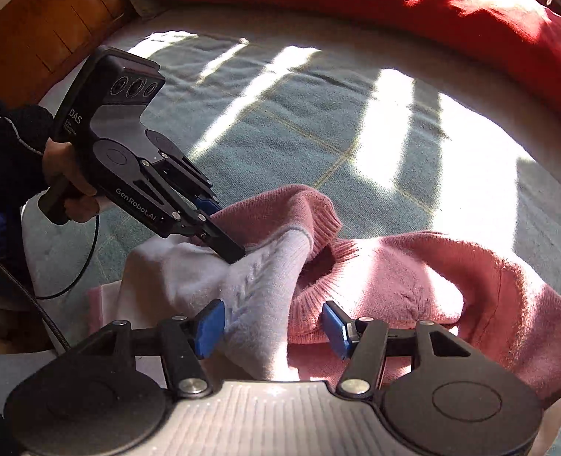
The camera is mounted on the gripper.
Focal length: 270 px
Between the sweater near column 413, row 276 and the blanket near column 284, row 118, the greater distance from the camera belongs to the blanket.
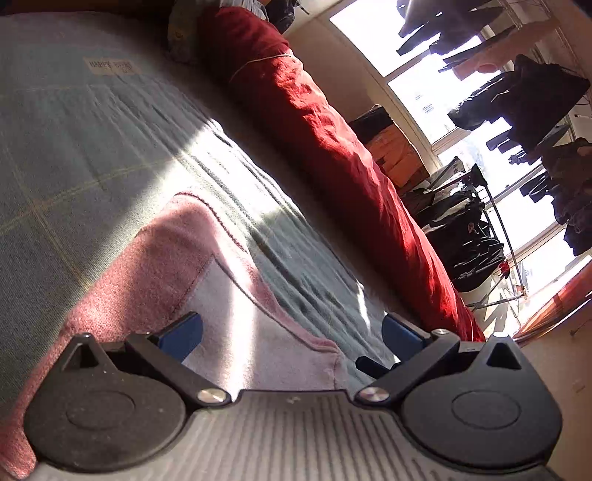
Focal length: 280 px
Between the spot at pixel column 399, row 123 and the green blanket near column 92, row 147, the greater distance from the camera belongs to the spot at pixel column 399, row 123.
